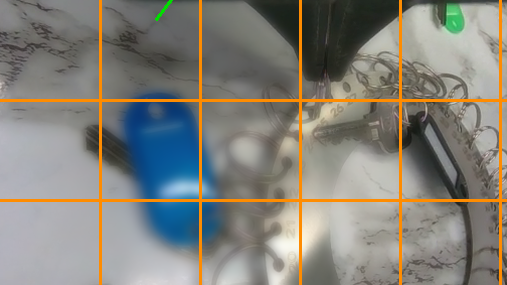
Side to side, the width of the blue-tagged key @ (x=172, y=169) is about 2 cm.
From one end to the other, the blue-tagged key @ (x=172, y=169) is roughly 5 cm.
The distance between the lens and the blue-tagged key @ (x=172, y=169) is 12 cm.
